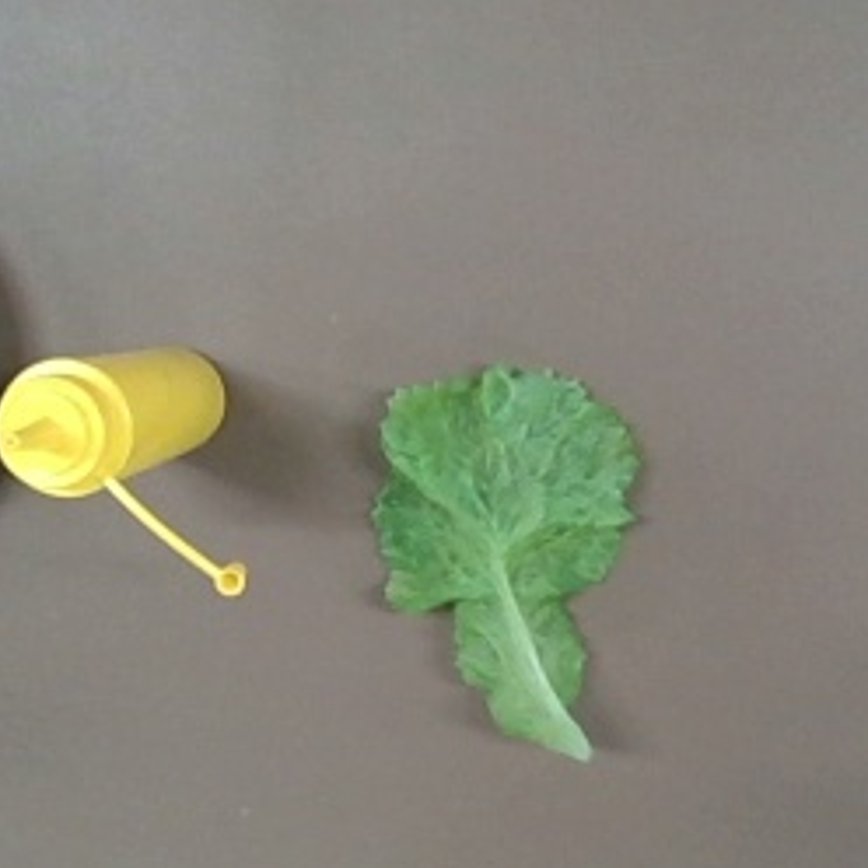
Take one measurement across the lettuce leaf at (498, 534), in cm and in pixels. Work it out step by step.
Actual size ≈ 13.9 cm
Endpoints: (478, 688), (520, 372)
Size in the image = √((520 − 478)² + (688 − 372)²) = 319 px
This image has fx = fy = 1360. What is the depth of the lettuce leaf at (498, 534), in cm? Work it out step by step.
Depth = focal length × actual size ÷ size in the image = 1360 × 13.9 ÷ 319 = 59.3 cm
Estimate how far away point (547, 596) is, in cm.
59.8
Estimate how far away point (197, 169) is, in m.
0.589
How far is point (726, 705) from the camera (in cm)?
61.6
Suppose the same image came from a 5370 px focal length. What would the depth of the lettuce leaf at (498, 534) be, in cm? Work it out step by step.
Depth = focal length × actual size ÷ size in the image = 5370 × 13.9 ÷ 319 = 234.0 cm
